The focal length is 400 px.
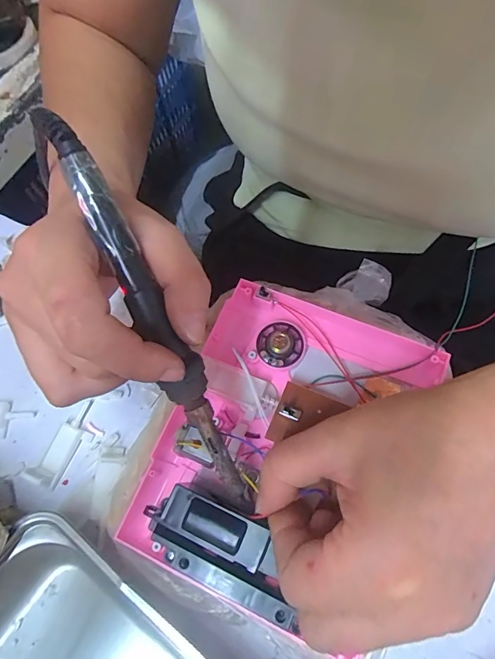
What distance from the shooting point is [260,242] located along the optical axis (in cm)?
38.5

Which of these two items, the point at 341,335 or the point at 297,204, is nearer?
the point at 341,335

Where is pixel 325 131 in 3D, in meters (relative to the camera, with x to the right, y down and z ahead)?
(0.042, -0.106, 0.216)

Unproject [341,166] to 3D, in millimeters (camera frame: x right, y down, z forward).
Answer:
(53, -92, 228)

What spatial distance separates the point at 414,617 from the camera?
0.13 meters

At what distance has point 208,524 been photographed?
0.18m

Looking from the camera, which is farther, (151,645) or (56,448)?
(56,448)

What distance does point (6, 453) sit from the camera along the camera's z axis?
27.3 cm

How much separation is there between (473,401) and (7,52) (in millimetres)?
551

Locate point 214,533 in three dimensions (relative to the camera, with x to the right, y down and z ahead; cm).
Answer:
(-1.5, 9.2, 18.3)

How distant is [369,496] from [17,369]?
0.27 m

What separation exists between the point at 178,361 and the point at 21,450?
0.18 meters

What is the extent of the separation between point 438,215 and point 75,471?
0.28 metres

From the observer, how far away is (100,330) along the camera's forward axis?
0.15 meters

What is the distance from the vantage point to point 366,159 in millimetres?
215

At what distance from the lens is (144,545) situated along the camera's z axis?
212 mm

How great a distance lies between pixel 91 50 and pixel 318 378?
27.8 centimetres

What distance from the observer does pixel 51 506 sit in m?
0.26

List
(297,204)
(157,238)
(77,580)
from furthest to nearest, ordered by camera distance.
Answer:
(297,204), (77,580), (157,238)

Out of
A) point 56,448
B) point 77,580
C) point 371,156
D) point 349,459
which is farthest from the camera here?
point 56,448

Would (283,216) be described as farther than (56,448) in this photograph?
Yes

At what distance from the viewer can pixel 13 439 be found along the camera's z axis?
0.908 ft

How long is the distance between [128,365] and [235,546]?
95 millimetres
